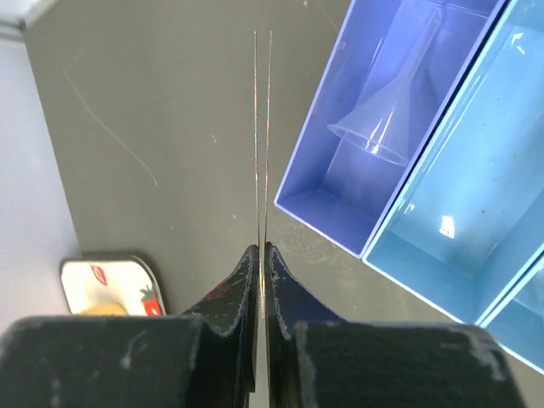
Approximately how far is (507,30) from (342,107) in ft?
0.344

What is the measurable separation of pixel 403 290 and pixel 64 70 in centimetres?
53.2

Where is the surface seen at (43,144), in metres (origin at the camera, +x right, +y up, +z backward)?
(-0.395, 0.107, -0.570)

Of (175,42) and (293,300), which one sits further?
(175,42)

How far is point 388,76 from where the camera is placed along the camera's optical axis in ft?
0.815

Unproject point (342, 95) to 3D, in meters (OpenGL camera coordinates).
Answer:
(0.051, 0.080, -0.238)

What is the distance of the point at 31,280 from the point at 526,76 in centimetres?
68.4

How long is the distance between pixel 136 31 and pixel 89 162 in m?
0.207

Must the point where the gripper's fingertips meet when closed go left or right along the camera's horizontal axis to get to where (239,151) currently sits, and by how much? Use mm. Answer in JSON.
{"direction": "left", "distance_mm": 30}

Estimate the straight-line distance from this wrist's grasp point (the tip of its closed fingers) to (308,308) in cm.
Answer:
7.0

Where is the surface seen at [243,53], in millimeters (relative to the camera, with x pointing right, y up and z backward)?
(-27, 146, -316)

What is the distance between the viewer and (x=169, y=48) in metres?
0.363

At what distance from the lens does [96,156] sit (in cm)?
47.7

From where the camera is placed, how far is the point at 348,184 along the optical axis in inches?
11.10

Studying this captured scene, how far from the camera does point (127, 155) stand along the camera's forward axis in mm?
439

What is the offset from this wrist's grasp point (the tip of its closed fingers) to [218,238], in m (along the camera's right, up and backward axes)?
(-0.057, -0.016, -0.231)

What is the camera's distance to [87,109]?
46.7 cm

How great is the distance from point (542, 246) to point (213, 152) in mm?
288

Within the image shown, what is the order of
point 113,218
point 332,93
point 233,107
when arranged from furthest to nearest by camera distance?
point 113,218
point 233,107
point 332,93

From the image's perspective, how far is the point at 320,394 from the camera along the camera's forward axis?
0.097 ft

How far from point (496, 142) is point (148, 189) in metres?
0.375

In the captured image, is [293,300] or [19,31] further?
[19,31]

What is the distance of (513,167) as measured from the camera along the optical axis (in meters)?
0.221

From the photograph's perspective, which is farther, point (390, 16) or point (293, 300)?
point (390, 16)

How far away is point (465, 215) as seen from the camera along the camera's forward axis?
0.796 ft

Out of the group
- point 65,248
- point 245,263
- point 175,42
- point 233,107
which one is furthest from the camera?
point 65,248

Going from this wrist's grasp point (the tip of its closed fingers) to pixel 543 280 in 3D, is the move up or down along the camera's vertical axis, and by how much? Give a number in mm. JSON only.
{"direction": "down", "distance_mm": 31}
